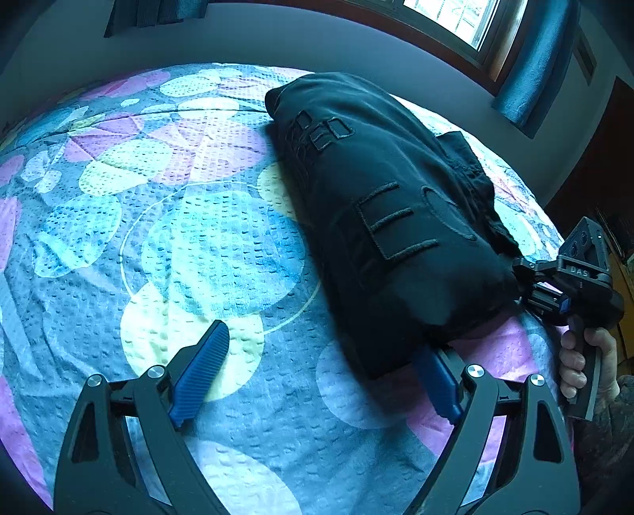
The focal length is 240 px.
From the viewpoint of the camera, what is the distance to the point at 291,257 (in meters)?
0.163

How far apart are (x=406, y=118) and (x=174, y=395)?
23.9cm

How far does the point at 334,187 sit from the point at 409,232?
49 mm

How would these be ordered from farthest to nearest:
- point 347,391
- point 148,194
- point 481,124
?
1. point 481,124
2. point 148,194
3. point 347,391

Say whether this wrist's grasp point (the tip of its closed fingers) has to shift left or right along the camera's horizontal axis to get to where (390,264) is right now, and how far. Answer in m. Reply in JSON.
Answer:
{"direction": "right", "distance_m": 0.031}

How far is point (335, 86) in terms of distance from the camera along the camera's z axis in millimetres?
185

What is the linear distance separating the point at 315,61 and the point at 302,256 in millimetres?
714

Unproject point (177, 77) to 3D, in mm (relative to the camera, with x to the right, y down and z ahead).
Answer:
(-265, -344, 316)

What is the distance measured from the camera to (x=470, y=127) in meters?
0.818

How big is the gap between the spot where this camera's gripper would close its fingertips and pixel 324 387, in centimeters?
3.6

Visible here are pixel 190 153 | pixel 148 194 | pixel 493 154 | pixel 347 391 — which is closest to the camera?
pixel 347 391

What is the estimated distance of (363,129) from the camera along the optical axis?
138 millimetres

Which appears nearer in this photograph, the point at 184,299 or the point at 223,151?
the point at 184,299

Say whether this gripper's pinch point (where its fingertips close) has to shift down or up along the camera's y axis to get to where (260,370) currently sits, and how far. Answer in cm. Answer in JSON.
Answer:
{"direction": "down", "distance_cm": 2.1}

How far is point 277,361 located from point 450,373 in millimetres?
82

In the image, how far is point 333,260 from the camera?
132 mm

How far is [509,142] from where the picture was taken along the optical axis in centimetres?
90.1

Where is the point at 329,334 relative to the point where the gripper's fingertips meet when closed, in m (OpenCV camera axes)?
(0.008, 0.009, 0.005)

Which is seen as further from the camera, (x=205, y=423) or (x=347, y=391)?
(x=347, y=391)

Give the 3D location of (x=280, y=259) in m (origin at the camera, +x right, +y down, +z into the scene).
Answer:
(-0.023, 0.001, 0.158)

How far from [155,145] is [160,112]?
9.2cm

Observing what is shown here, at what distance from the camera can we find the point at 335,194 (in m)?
0.127

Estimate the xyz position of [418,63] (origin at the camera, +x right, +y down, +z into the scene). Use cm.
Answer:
(35.4, -67.3, 59.4)

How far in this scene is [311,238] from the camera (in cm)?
17.9

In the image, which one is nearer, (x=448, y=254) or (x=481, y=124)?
(x=448, y=254)

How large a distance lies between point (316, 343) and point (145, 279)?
10.9 centimetres

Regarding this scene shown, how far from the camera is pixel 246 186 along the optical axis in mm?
196
